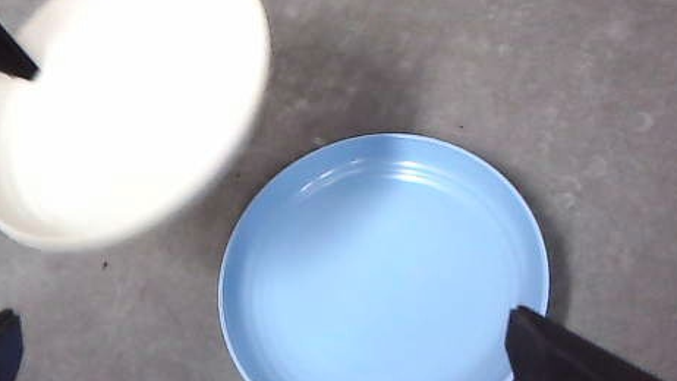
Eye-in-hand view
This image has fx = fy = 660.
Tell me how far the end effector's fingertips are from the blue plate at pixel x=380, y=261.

30.7 cm.

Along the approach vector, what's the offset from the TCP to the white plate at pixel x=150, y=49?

30.6 cm.

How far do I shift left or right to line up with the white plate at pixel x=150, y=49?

Left 7.1 cm.

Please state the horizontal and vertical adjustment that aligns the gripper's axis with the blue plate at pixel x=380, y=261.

Right 7.4 cm, then down 13.4 cm.

